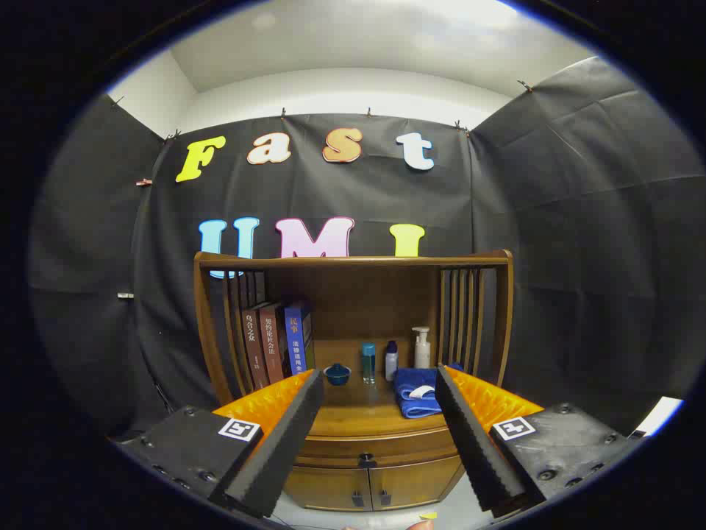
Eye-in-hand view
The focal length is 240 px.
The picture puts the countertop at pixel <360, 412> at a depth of 0.440 metres.
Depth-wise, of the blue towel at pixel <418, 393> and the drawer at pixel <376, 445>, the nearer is the drawer.
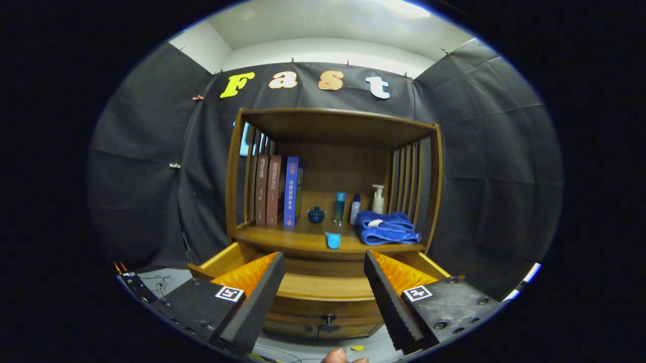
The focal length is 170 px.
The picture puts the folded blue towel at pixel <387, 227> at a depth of 0.420 metres.
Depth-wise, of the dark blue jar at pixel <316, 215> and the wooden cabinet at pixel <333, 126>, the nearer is the wooden cabinet.
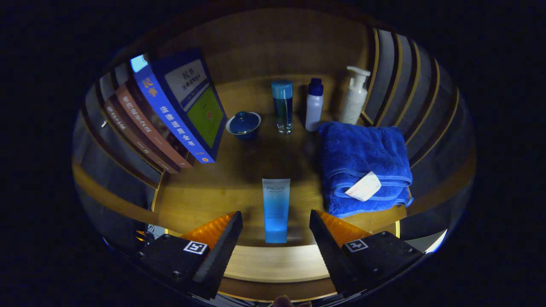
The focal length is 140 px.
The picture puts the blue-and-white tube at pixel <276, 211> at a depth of 0.217 metres.
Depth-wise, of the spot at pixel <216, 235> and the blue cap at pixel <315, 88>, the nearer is the spot at pixel <216, 235>.
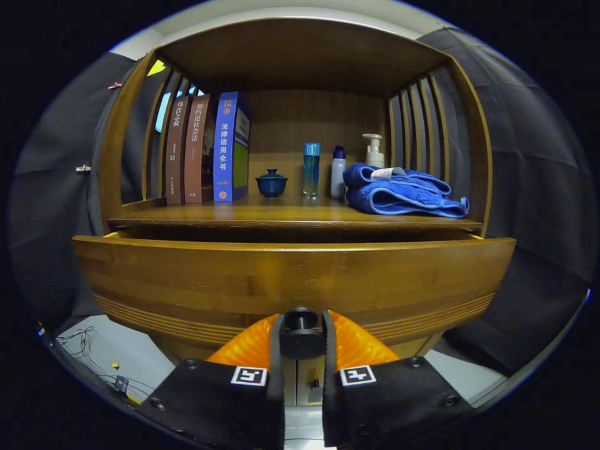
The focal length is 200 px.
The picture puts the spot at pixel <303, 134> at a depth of 0.498 metres.
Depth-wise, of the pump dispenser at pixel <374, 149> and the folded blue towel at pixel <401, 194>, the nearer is the folded blue towel.
